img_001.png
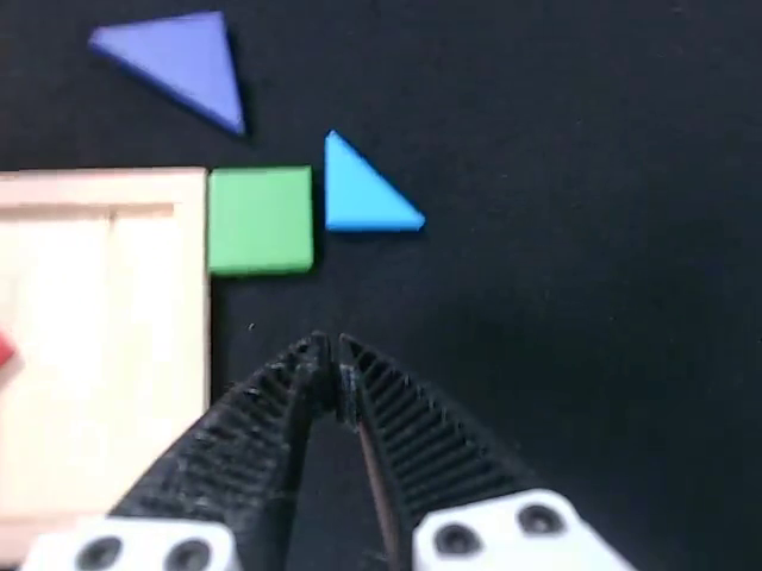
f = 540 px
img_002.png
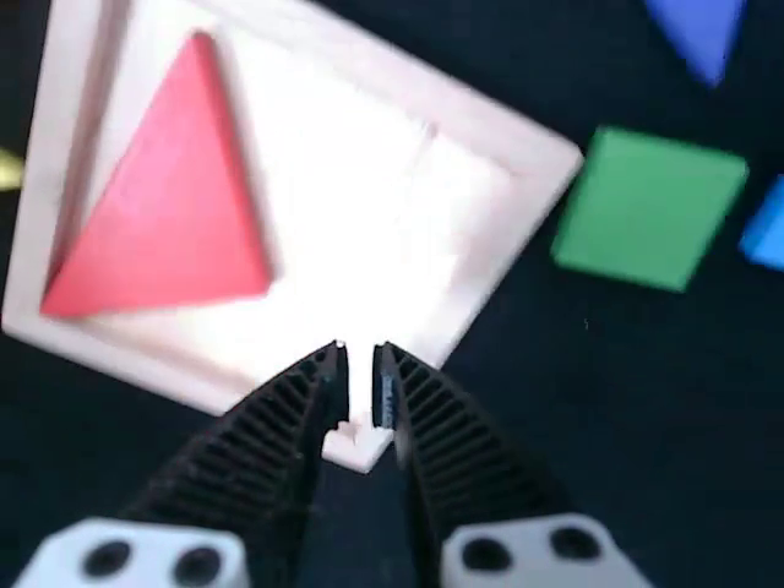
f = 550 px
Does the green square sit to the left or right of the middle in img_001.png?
left
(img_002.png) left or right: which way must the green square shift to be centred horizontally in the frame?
left
